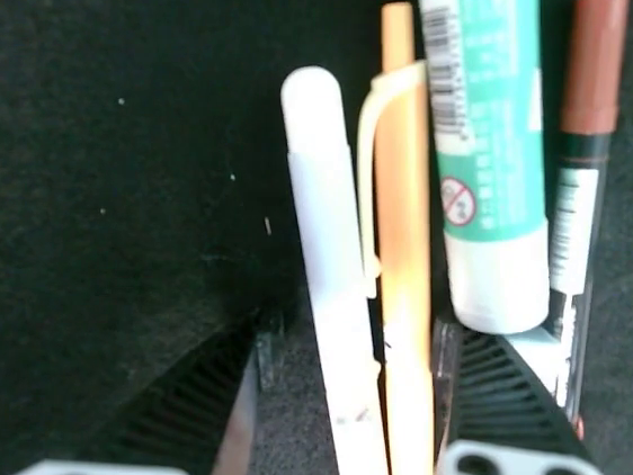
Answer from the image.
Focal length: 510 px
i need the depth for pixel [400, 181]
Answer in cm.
The camera is 12.1cm from pixel [400, 181].
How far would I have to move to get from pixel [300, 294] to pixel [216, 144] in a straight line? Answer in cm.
approx 4.6cm
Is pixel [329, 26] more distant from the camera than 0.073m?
yes
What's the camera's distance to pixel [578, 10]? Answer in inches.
I'd estimate 4.6in.
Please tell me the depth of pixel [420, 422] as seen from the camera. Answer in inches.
Looks like 5.6in.
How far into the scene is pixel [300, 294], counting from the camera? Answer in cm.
The depth is 14.0cm.
